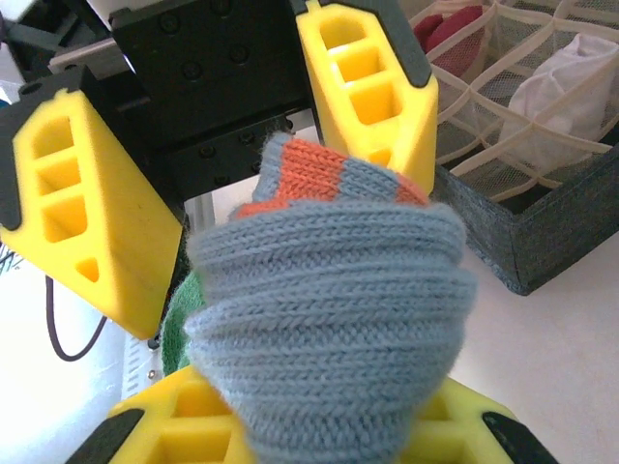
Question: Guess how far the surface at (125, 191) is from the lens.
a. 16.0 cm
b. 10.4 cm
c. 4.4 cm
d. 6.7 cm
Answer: b.

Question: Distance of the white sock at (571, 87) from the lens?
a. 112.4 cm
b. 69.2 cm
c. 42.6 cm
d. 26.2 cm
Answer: d.

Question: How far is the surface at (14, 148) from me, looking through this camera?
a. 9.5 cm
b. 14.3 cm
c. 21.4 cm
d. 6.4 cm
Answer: a.

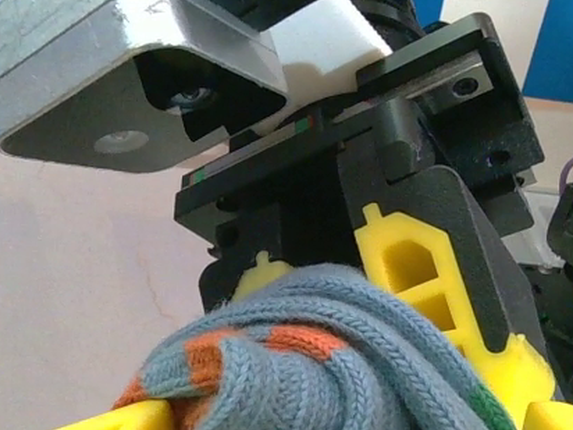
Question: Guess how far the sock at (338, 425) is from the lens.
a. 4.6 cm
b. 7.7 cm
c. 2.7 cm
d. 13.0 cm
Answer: b.

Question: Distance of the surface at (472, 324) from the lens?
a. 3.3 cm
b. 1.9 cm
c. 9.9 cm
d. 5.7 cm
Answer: c.

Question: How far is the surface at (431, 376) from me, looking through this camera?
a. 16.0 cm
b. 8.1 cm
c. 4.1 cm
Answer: b.

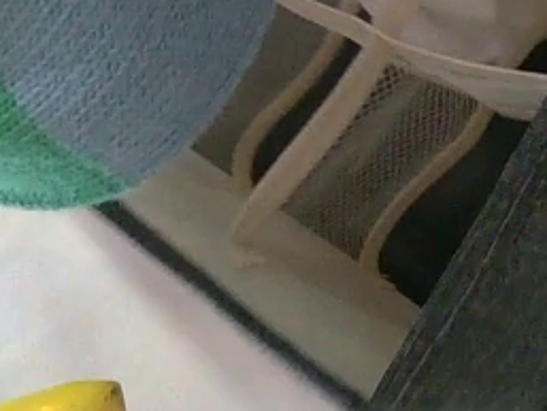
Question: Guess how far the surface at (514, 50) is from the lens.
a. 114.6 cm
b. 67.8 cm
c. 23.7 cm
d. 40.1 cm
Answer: c.

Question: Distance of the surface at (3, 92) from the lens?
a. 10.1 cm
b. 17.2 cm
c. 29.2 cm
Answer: a.

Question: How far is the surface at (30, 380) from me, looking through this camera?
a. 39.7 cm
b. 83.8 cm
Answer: a.

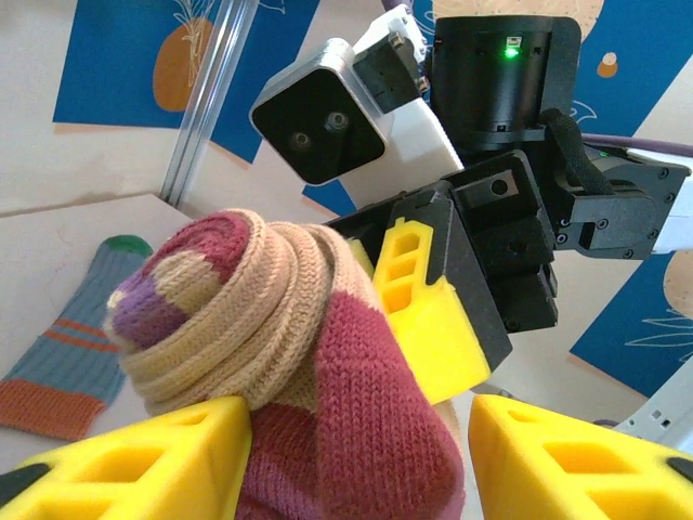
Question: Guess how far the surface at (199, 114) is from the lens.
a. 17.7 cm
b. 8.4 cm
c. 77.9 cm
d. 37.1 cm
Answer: c.

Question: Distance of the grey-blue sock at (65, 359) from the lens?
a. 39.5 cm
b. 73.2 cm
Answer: a.

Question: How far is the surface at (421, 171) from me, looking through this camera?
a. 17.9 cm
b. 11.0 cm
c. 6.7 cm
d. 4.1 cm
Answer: a.

